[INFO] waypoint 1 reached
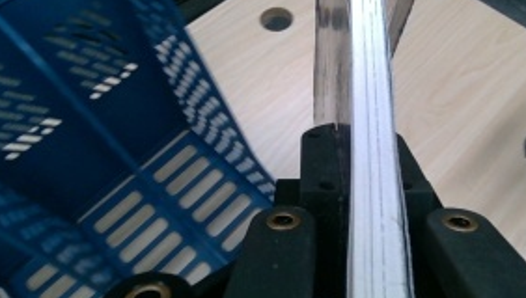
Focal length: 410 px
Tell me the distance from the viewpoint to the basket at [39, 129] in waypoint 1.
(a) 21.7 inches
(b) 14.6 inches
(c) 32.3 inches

b

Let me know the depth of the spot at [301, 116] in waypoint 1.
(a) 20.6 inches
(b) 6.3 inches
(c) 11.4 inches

a

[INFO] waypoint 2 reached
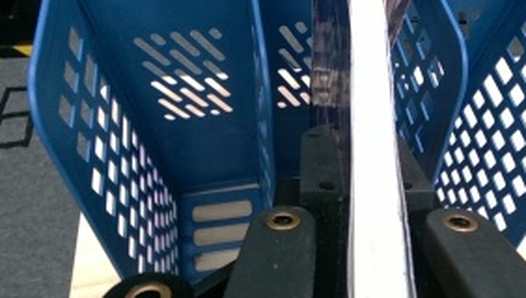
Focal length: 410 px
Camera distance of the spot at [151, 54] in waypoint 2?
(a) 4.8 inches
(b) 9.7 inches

b

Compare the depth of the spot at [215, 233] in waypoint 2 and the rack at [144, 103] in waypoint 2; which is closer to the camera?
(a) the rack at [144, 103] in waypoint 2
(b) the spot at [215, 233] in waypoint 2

a

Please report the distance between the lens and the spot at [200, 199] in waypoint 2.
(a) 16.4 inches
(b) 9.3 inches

a

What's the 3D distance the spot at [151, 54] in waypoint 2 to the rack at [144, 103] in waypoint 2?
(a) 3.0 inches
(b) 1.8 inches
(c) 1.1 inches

b

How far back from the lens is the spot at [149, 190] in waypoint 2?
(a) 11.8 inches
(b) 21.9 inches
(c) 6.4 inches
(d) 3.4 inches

a

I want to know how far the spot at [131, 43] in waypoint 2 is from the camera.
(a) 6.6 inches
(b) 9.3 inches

b

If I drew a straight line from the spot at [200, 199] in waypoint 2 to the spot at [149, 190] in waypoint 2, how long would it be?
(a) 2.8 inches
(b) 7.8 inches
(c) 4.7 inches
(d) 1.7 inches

c

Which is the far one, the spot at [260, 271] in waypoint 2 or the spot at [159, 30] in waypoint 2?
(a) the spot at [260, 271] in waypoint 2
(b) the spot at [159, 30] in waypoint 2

b

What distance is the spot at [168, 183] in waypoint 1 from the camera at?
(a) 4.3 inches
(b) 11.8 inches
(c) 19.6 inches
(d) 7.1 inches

c

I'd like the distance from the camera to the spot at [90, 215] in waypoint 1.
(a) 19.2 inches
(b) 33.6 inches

a

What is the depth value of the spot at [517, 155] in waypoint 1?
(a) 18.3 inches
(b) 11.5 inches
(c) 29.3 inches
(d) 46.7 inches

a

